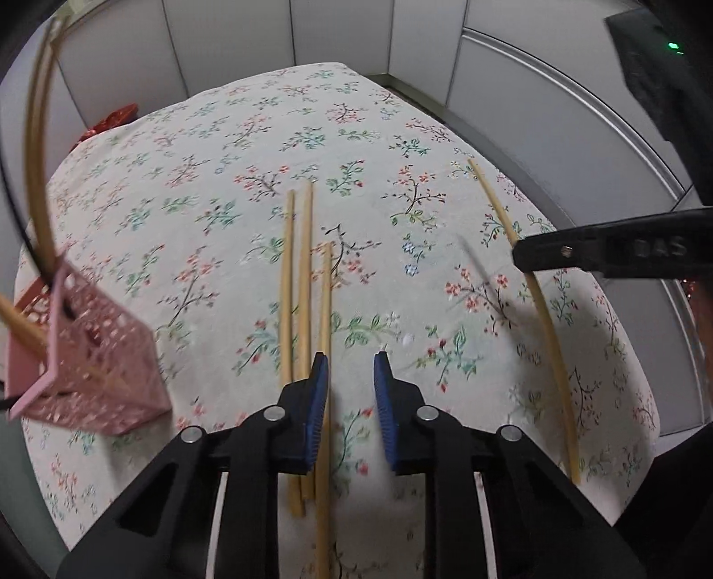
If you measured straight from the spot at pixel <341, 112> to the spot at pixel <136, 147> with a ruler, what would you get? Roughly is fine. 31cm
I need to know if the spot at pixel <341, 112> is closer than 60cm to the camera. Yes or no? yes
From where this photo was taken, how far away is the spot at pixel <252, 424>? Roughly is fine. 7cm
